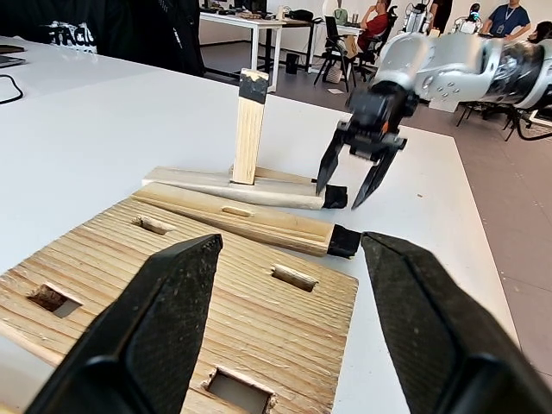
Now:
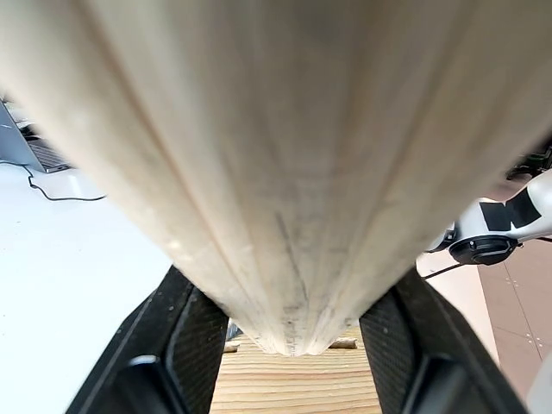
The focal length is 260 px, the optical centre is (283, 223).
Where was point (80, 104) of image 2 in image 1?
out of view
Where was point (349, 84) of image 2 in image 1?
out of view
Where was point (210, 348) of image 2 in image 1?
on the gripper
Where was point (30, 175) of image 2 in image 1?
out of view
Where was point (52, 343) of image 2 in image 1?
out of view
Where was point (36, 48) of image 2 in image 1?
out of view
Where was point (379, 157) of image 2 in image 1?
out of view
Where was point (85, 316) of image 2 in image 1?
out of view
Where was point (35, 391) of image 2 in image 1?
out of view
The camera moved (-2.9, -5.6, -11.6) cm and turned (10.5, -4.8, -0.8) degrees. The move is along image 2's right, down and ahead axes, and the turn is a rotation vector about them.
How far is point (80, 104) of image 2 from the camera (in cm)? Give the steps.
Match in image 1: out of view, so can't triangulate
Depth by eye ~ 3.7 cm
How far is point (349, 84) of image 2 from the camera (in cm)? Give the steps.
Match in image 1: out of view, so can't triangulate
Depth by eye ~ 3.4 cm
